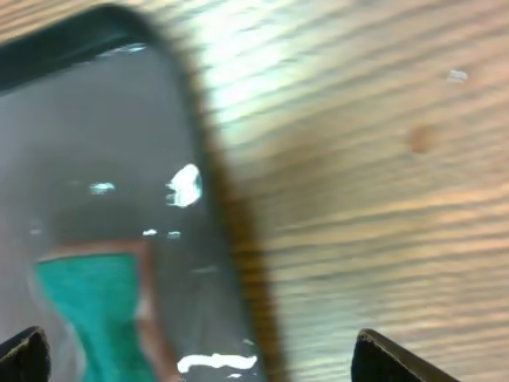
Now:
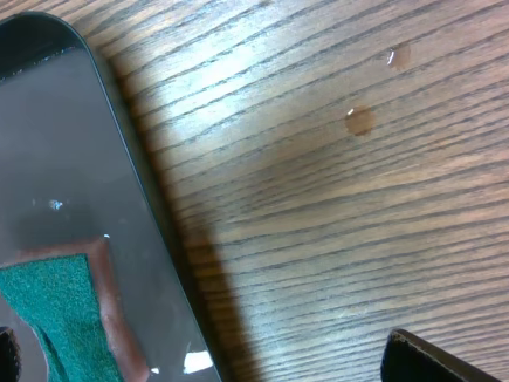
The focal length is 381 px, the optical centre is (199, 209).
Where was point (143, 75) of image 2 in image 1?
[204, 76]
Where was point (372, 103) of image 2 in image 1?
[435, 121]
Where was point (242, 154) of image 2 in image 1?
[298, 162]
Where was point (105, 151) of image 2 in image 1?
[158, 150]
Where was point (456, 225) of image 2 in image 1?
[506, 248]
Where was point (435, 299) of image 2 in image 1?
[478, 320]
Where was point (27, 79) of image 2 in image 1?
[85, 71]
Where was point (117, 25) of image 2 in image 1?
[184, 24]
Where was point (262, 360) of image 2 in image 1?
[296, 370]
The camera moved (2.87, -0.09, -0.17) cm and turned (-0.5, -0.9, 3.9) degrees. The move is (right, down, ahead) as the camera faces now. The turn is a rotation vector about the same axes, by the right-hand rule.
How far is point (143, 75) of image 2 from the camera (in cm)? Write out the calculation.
Match in image 1: (204, 76)
Lens distortion: small
With the camera's turn undone = (204, 76) rotated by (0.5, 0.9, -3.9) degrees = (201, 72)
Parallax in x = 201 - 143 = 58 px
Pixels from centre = 201 - 199 = 2 px
Depth = (focal length * move right - pixels from centre * move ahead) / parallax = (381 * 2.87 - 2 * (-0.17)) / 58 = (1093.47 - (-0.34)) / 58 = 1093.81 / 58 = 18.9 cm
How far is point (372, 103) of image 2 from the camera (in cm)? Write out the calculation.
Match in image 1: (435, 121)
Lens distortion: small
With the camera's turn undone = (435, 121) rotated by (0.5, 0.9, -3.9) degrees = (437, 100)
Parallax in x = 437 - 372 = 65 px
Pixels from centre = 437 - 199 = 238 px
Depth = (focal length * move right - pixels from centre * move ahead) / parallax = (381 * 2.87 - 238 * (-0.17)) / 65 = (1093.47 - (-40.46)) / 65 = 1133.93 / 65 = 17.4 cm
